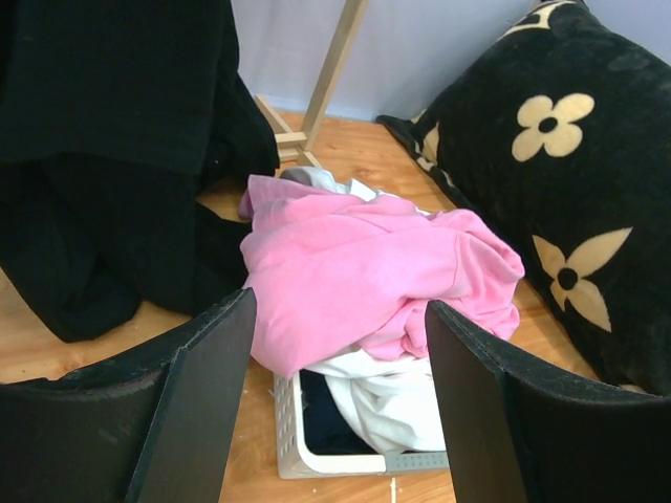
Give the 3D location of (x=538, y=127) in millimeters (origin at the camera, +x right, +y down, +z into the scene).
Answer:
(282, -184, 582)

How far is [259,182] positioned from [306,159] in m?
0.229

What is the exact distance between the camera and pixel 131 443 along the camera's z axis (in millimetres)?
64

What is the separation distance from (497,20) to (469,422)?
2.888ft

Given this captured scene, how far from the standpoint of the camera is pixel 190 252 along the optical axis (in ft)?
1.050

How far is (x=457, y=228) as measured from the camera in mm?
340

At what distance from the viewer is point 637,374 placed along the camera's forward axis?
0.515 metres

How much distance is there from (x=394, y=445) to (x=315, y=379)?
89 mm

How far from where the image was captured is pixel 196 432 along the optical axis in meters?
0.092

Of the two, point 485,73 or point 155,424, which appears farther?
point 485,73

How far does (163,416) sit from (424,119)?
2.541 ft

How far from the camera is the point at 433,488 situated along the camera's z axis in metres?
0.380

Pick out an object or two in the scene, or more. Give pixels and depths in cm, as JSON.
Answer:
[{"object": "basket", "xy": [288, 445], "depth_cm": 30.7}, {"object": "pink garment", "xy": [356, 272], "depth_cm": 28.4}]

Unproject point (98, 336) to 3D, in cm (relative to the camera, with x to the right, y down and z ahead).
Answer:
(-20.5, 6.8, 34.1)

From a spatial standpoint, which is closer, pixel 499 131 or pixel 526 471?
pixel 526 471

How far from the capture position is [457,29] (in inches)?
29.92

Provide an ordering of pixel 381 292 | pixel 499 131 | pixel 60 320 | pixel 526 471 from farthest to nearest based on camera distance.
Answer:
1. pixel 499 131
2. pixel 60 320
3. pixel 381 292
4. pixel 526 471

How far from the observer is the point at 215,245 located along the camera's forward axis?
1.411 ft
